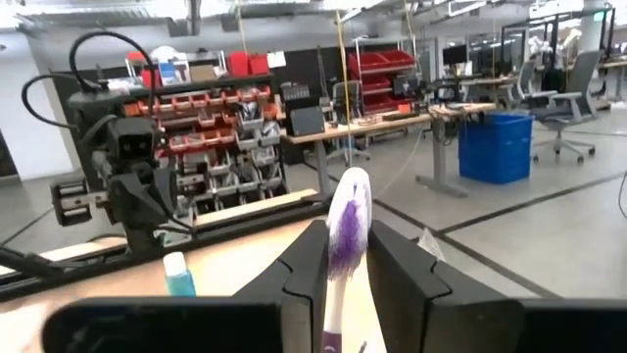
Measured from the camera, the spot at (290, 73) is 4.71 metres away.
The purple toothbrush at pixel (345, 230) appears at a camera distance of 0.10 metres.
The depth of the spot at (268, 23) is 4.76 metres.
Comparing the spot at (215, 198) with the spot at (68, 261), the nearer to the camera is the spot at (68, 261).
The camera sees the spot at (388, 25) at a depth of 5.11 metres.
